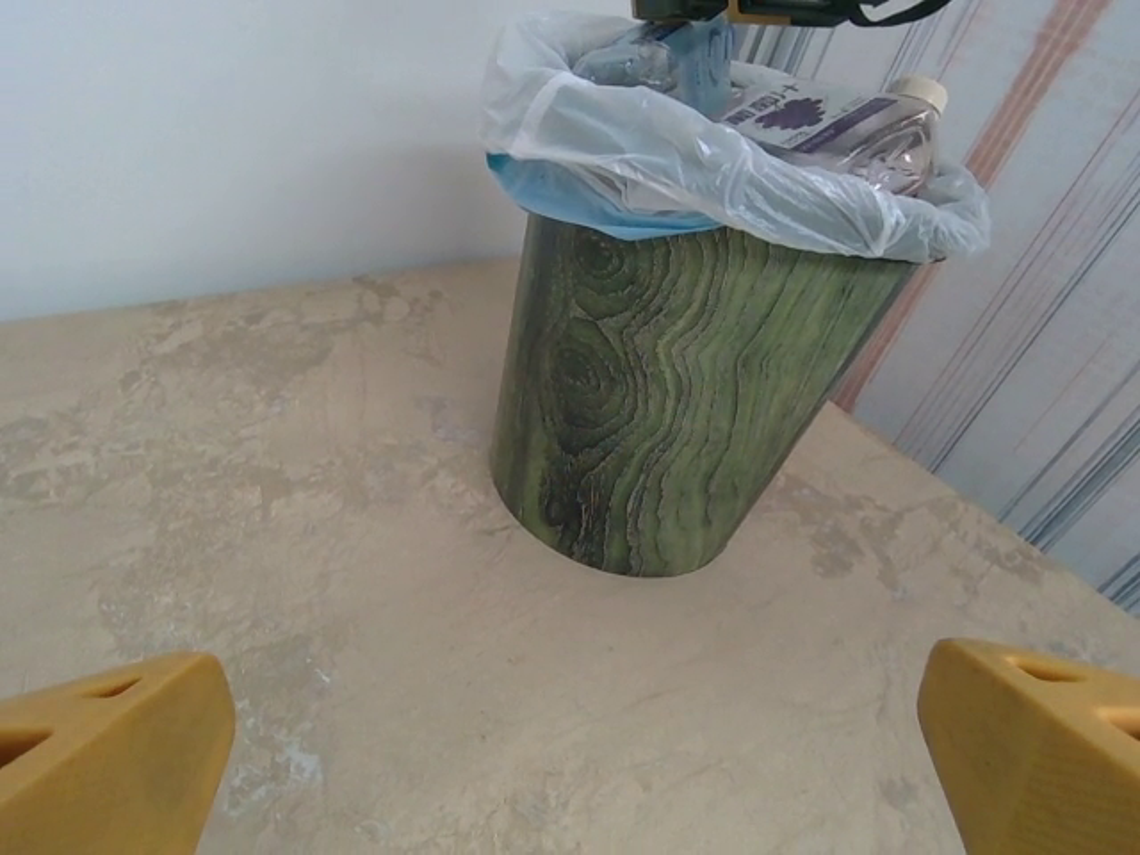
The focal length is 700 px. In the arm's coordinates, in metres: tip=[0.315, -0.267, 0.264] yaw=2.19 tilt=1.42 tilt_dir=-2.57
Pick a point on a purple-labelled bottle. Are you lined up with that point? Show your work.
Purple-labelled bottle: at (829, 125)
Spot straight below the gripper: below the image
Error right in the image ~ 0.113 m
Error up in the image ~ 0.281 m
Image right, in the arm's axes = (cos(yaw), sin(yaw)) = (cos(2.19), sin(2.19)) = (-0.580, 0.814)
Image up, in the arm's axes = (-sin(yaw), cos(yaw)) = (-0.814, -0.580)
Move = error right * image right + error up * image up = 0.113 * (-0.580, 0.814) + 0.281 * (-0.814, -0.580) = (-0.294, -0.071) m
New position = tip + move = (0.315, -0.267) + (-0.294, -0.071) = (0.021, -0.338) m
Length of the move = sqrt((-0.294)**2 + (-0.071)**2) = 0.302 m
Lined up (within 0.02 m)? 0.302 >= 0.02, so no
